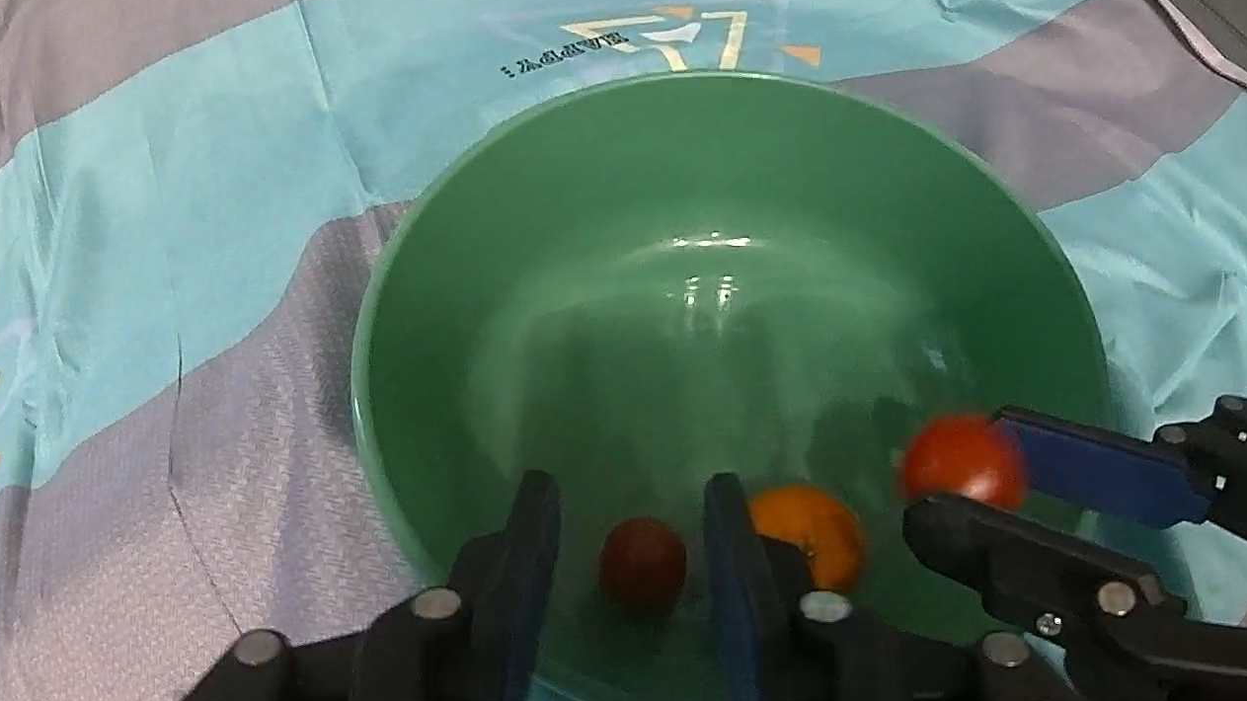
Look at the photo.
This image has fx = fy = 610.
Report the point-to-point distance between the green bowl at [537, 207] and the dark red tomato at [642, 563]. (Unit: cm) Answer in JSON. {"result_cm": 12.3}
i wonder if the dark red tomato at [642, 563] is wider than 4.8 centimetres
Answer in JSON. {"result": false}
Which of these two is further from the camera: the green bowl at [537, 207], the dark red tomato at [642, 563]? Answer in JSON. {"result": "green bowl"}
